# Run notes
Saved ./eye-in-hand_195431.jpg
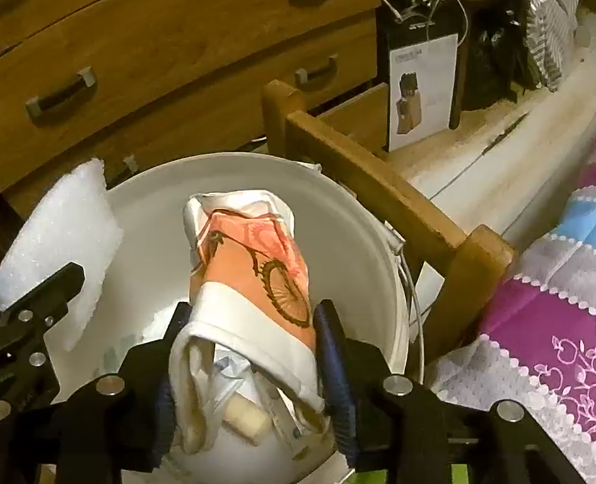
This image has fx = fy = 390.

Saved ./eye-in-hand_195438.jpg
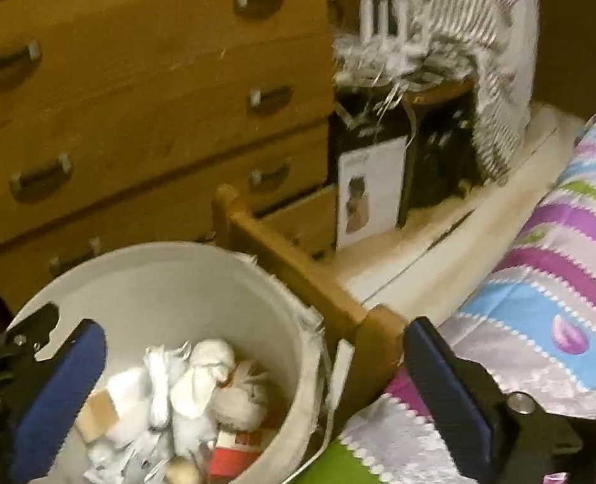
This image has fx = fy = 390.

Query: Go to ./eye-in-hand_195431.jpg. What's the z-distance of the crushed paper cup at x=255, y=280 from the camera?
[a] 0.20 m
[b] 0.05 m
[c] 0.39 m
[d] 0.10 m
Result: d
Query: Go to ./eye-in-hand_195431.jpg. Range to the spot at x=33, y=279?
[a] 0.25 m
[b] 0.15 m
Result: b
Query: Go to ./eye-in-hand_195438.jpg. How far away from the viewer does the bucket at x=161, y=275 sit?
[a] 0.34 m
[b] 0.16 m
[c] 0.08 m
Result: a
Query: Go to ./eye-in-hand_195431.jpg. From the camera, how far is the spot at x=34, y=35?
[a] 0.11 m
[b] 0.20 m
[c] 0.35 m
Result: c
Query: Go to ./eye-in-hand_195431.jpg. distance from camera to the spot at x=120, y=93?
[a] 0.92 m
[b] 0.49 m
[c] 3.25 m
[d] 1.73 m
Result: b
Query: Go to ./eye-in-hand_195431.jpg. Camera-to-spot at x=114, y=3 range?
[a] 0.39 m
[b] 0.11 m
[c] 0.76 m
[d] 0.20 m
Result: a
